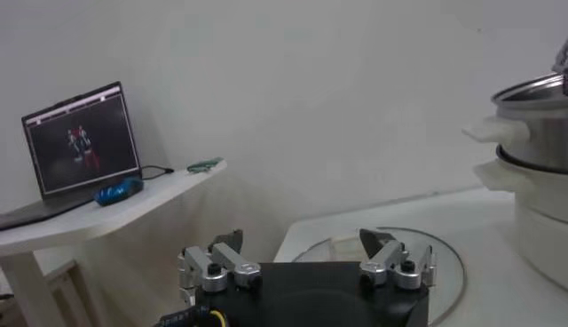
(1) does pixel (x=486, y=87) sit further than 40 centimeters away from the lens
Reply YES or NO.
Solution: YES
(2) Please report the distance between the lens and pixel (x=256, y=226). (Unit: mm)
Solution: The camera is 804 millimeters from pixel (x=256, y=226).
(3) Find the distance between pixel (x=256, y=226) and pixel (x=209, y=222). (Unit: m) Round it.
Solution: Around 0.15 meters, point to point.
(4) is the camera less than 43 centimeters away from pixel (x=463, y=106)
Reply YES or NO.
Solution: NO
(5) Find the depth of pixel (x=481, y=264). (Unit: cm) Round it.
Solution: 40 centimeters or so.
